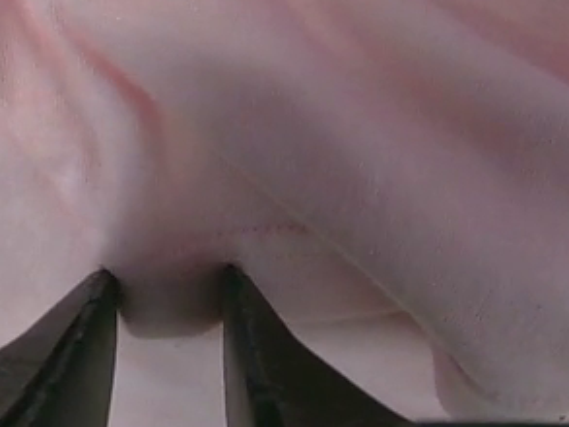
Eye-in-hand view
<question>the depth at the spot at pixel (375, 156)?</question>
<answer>About 0.129 m.</answer>
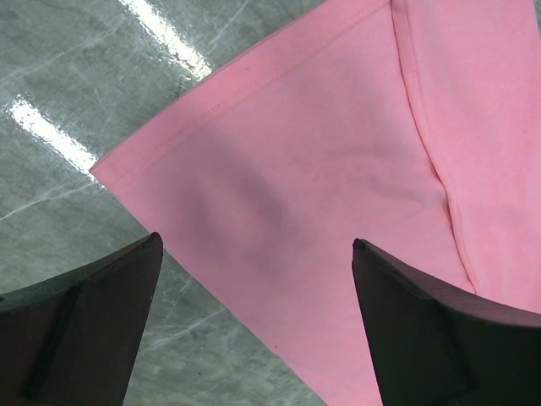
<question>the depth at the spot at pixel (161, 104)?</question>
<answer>About 0.202 m.</answer>
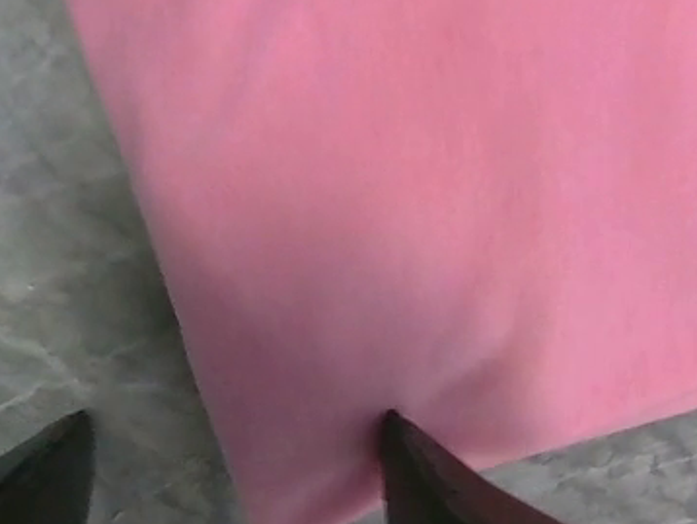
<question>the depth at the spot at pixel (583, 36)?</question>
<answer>About 0.138 m.</answer>
